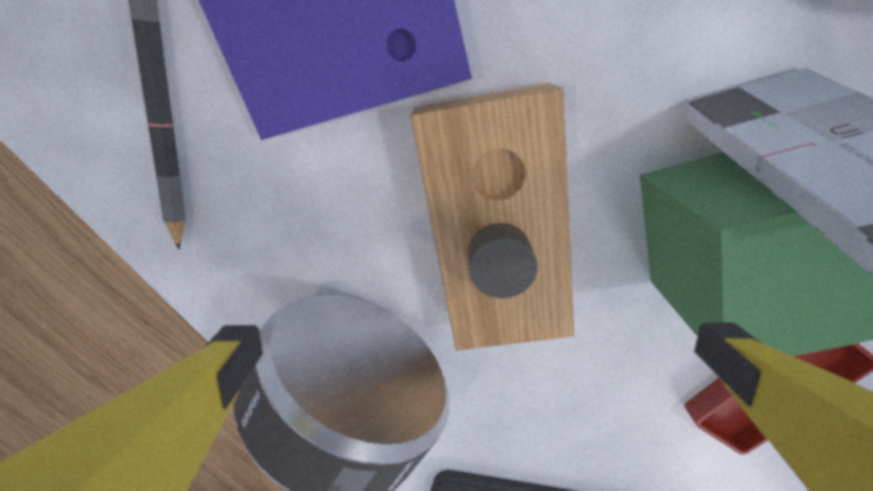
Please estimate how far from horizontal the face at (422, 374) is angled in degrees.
90
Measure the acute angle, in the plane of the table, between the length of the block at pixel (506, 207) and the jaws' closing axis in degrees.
80
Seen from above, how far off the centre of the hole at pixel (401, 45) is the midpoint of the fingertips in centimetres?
6.8
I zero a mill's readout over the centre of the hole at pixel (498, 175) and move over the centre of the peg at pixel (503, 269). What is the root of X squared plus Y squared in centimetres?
3.2
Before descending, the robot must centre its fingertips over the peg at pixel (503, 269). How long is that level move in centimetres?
1.9
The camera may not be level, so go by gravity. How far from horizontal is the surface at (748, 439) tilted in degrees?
89
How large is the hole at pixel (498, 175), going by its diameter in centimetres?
2.0
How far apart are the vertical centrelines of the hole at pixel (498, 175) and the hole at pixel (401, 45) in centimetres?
5.7
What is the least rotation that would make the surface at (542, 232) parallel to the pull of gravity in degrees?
90
